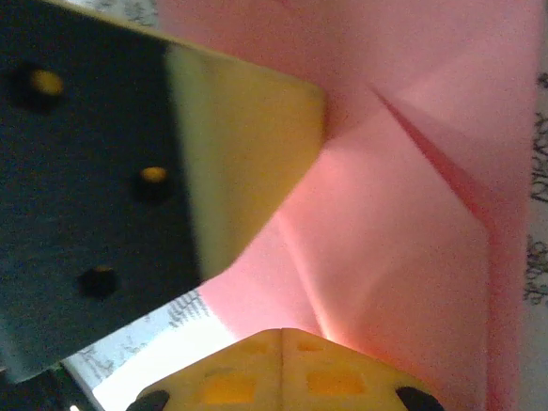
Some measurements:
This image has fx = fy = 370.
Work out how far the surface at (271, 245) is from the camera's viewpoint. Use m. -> Roughly 0.102 meters from the viewpoint.
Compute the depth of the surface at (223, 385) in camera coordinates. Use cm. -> That's 7.1 centimeters.
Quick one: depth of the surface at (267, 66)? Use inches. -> Depth: 3.4 inches.
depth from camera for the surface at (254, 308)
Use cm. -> 11.5 centimeters from the camera.
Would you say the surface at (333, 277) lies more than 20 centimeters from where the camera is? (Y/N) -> N
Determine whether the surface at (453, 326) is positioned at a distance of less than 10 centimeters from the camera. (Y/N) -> Y
